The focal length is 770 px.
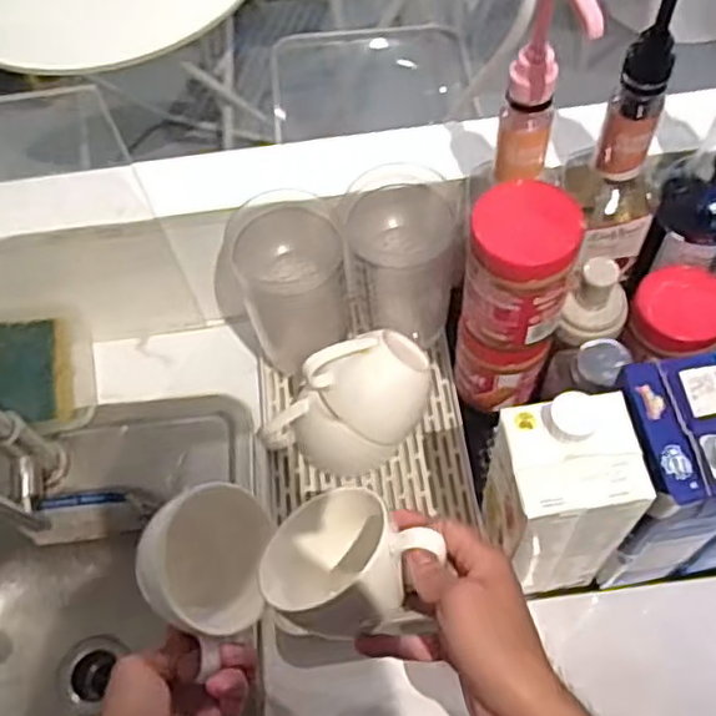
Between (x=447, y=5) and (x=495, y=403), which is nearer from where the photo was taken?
(x=495, y=403)

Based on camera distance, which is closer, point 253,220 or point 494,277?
point 494,277

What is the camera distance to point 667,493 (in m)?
0.436

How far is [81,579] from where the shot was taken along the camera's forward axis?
0.766 metres

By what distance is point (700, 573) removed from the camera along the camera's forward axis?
23.09 inches

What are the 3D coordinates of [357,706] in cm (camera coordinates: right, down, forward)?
(0.0, 26.1, 57.4)

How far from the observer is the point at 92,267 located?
0.738 metres

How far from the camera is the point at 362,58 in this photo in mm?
1644

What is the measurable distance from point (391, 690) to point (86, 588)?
353 mm

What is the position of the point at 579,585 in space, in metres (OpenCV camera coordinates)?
(0.170, 0.174, 0.587)

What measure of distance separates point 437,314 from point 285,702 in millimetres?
338

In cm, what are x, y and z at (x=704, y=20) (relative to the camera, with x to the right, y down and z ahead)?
(89.8, -87.5, 198.7)

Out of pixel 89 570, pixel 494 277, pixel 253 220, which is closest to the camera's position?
pixel 494 277

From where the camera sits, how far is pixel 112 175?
0.615 m

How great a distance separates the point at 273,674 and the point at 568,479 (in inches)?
11.47

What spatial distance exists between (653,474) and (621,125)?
23.8cm

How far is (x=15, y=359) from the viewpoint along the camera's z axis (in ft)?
2.246

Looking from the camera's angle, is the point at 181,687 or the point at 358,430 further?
the point at 358,430

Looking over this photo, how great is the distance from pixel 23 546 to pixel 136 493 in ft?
0.547

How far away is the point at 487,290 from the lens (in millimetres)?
524

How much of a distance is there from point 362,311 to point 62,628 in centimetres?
44.6

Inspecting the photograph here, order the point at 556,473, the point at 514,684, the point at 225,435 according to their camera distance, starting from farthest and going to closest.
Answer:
1. the point at 225,435
2. the point at 556,473
3. the point at 514,684

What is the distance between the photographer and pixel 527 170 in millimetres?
534
